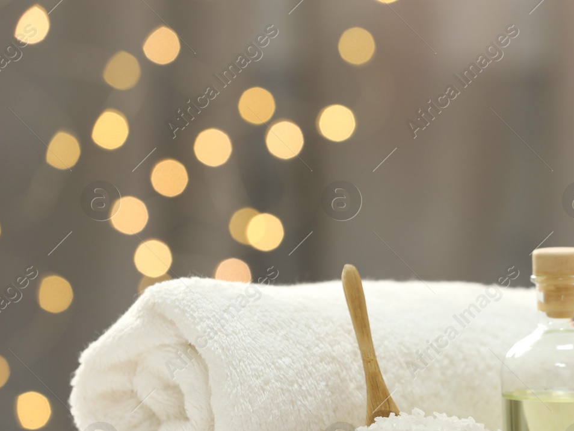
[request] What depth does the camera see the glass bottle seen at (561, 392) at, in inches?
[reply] About 21.8 in.
